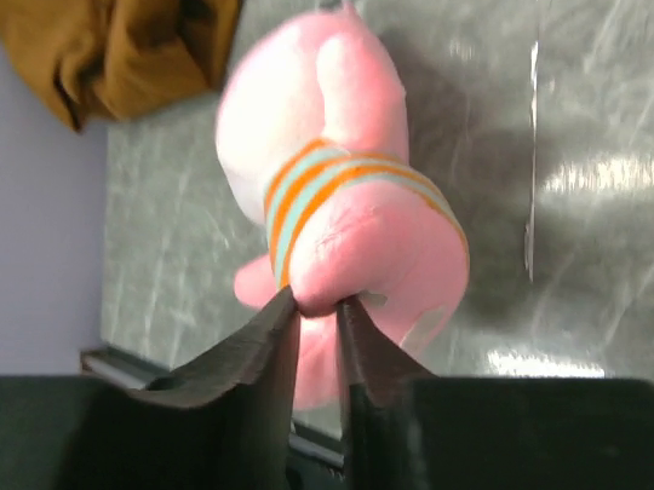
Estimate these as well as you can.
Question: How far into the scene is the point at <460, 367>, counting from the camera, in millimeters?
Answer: ~237 millimeters

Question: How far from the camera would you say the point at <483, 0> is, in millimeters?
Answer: ~233 millimeters

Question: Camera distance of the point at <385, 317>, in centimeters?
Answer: ~14.9 centimeters

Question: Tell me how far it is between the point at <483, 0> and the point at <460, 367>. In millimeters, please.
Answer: ~183 millimeters

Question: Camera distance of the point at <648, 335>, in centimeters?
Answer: ~18.1 centimeters

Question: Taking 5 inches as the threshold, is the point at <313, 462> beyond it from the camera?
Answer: yes

